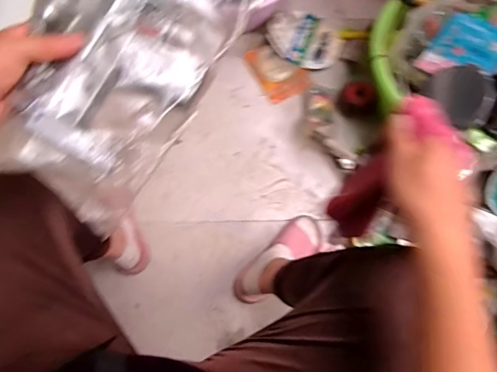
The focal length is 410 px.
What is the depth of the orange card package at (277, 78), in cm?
112.6
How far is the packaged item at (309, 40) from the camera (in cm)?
114.0
